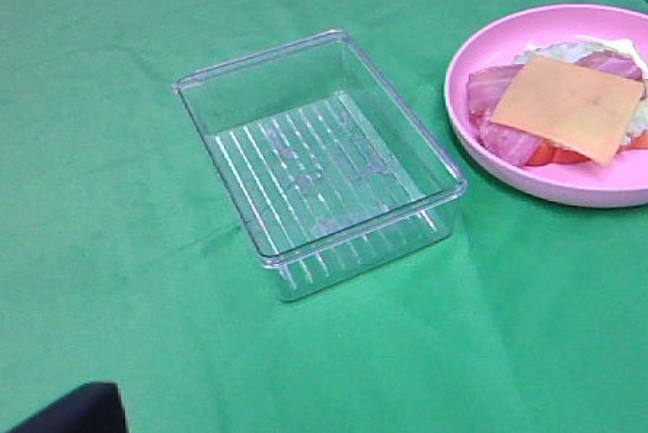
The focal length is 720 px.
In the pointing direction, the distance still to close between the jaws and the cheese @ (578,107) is 401 millimeters.
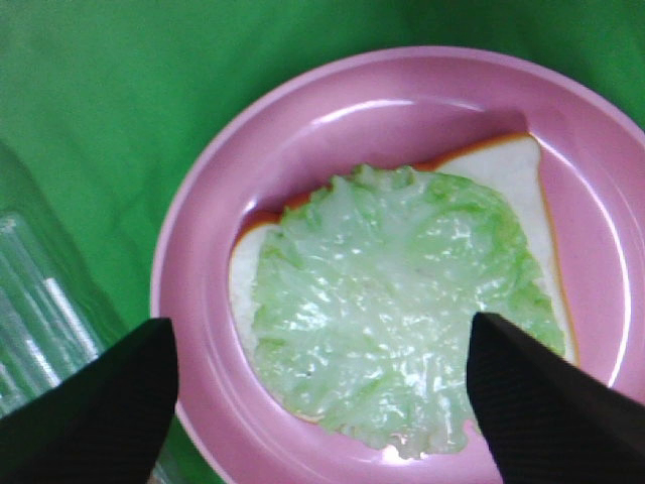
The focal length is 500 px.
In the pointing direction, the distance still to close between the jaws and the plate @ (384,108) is 89 millimeters.
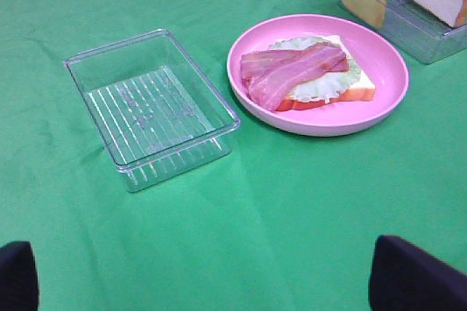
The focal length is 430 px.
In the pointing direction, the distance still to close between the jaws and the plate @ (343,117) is 374 millimeters.
